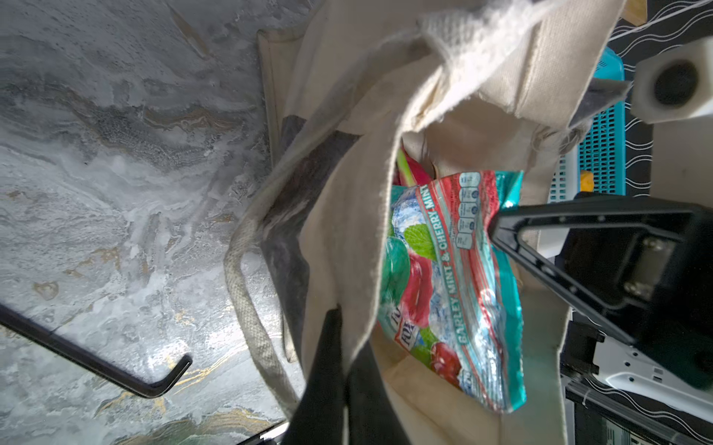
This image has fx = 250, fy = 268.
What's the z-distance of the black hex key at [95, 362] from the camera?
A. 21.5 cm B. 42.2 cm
A
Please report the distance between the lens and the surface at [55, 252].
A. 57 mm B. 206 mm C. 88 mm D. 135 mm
B
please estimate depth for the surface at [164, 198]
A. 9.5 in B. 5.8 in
A
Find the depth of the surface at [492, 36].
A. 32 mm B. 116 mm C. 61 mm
C
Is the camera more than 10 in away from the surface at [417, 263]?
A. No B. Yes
A
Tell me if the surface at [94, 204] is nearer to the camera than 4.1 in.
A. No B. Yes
A
